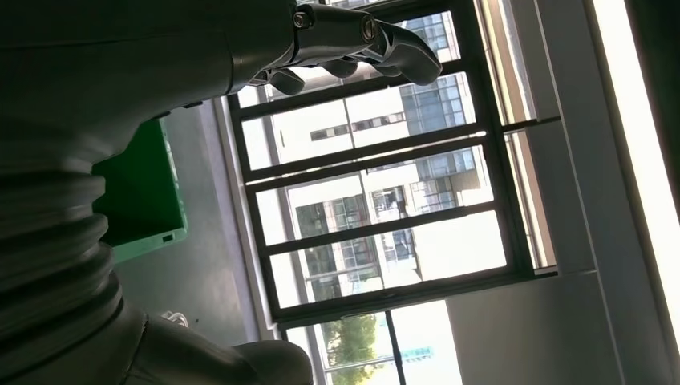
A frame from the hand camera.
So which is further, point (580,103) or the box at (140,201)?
point (580,103)
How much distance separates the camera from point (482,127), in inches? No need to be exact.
around 111 inches
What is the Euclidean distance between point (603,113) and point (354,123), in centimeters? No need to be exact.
around 176 centimeters
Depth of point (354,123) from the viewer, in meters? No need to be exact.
around 2.95 meters
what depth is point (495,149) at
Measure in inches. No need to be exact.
around 110 inches
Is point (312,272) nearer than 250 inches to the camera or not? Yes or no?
yes
